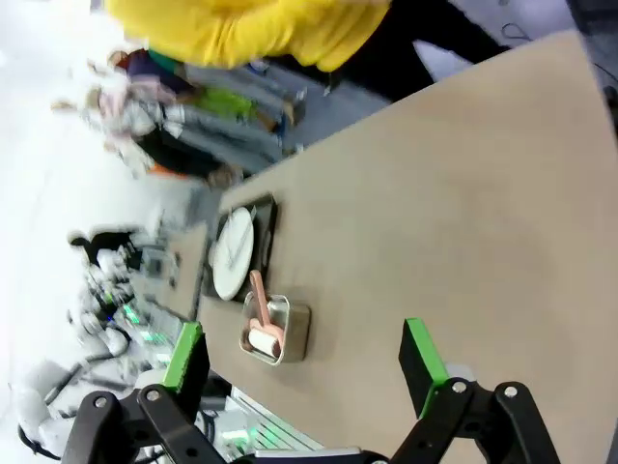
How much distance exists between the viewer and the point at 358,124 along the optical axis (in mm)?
665

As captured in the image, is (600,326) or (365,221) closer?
(600,326)

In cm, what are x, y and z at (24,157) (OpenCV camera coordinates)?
(-292.0, -82.8, 265.4)

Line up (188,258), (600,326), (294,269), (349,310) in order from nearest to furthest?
1. (600,326)
2. (349,310)
3. (294,269)
4. (188,258)

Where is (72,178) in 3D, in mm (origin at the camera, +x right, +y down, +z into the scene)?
(-2439, -614, 2986)

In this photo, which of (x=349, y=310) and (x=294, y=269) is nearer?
(x=349, y=310)

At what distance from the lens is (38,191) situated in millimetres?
2757

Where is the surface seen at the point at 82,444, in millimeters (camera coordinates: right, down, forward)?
(-59, 54, 66)

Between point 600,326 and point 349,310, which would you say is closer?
point 600,326

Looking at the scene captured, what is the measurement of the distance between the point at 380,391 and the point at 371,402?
2.5cm

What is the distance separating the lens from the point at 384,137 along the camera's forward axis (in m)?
0.59

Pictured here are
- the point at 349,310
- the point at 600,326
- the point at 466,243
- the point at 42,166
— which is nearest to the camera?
the point at 600,326

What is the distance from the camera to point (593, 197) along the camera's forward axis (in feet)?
0.91

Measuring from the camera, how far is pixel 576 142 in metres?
0.30

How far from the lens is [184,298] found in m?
2.07

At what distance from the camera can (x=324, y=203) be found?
0.69 m

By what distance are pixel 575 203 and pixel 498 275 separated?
0.12 meters

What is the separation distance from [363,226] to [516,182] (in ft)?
0.89

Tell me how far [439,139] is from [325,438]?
50.4 centimetres

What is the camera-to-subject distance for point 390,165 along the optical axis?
0.56 m

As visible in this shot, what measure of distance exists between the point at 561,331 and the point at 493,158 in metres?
0.23

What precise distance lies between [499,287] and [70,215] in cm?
374.0

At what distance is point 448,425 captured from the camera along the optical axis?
0.253ft
